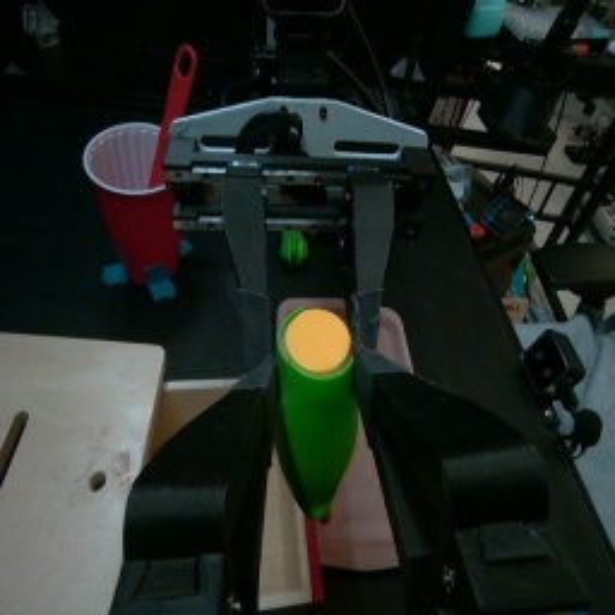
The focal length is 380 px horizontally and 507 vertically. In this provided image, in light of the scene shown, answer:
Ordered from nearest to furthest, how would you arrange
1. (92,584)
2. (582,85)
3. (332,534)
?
(92,584), (332,534), (582,85)

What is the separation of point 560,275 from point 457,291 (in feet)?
0.982

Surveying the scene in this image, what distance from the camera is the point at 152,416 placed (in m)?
0.212

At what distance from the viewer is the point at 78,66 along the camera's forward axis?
0.580 meters

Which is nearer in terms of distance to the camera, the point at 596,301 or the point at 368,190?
the point at 368,190

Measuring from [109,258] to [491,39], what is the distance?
2.381 ft

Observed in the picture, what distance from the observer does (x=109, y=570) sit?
0.559 ft

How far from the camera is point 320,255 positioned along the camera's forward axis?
0.445 metres

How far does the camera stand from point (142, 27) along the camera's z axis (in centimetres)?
64.1

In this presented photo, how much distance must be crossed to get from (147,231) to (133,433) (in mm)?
175

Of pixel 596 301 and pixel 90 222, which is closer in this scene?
pixel 90 222

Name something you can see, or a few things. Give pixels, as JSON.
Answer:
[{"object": "light-green corn husk", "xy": [313, 445]}]

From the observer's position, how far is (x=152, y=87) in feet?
1.908

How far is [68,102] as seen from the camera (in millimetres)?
532

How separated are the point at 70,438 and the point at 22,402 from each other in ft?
0.109

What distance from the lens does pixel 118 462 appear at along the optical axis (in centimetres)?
19.5

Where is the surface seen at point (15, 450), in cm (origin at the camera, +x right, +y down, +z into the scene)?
(-15.4, 5.6, 19.6)

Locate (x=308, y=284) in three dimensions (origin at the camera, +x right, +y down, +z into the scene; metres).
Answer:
(0.001, -0.021, 0.418)
